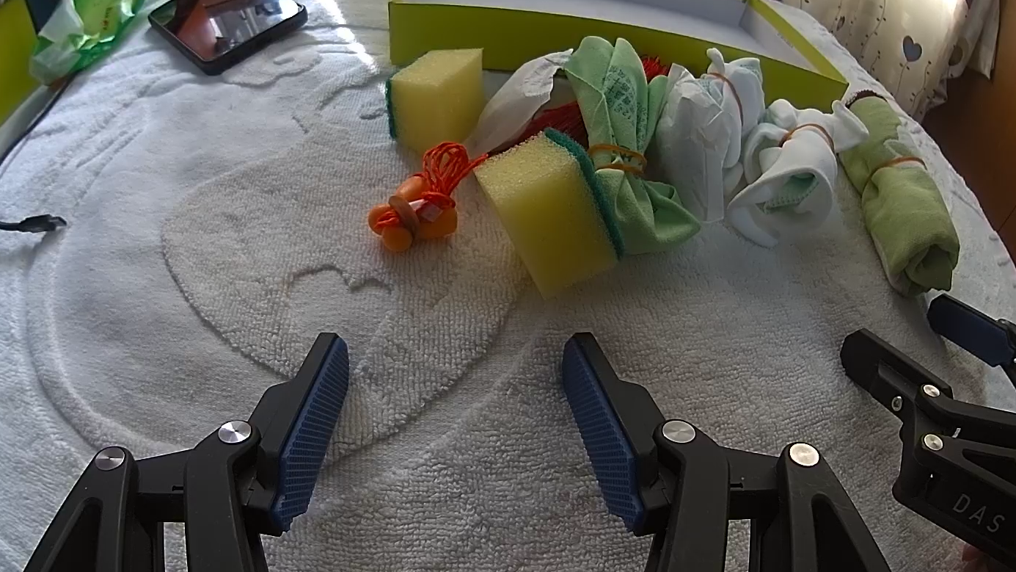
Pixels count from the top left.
Q: Would the yellow sponge at 542,186 go between two walls 46 mm apart? Answer yes or no.
A: yes
Q: I'd like the real length of the yellow sponge at 542,186, please.
A: about 42 mm
Q: Which of these two is further from the camera: the green towel at 620,106, the black phone at 220,20?
A: the black phone
Q: the depth at the yellow sponge at 542,186?
A: about 112 mm
